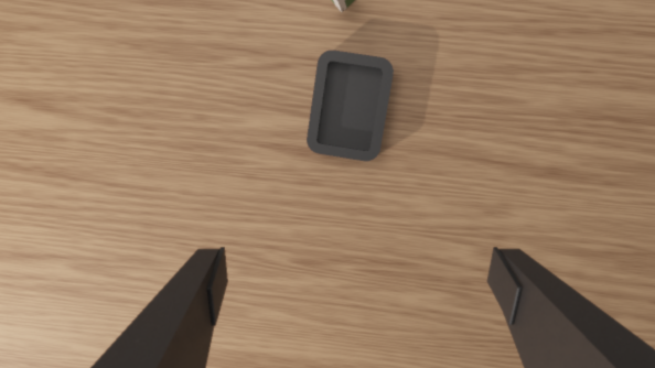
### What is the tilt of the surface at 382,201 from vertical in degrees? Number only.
90

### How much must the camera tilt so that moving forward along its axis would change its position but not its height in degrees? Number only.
81

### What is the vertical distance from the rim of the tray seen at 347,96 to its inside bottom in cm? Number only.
1.0

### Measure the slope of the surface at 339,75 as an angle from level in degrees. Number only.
0

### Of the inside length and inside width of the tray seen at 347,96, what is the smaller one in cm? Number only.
4.0

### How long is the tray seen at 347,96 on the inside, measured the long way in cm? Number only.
6.0

